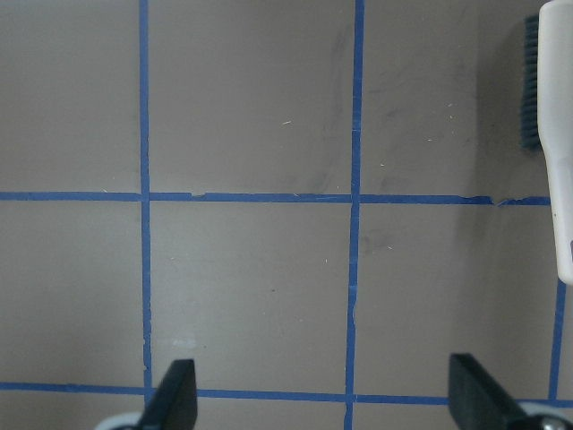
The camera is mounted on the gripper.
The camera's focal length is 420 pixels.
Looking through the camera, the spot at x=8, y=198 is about 49.5 centimeters away.
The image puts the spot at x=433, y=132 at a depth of 46.4 centimeters.
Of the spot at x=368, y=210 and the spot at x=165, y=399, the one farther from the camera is the spot at x=368, y=210.
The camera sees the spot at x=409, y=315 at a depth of 48.4 centimeters.
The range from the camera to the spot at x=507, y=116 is 45.8 centimeters.
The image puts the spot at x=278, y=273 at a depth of 48.7 centimeters.
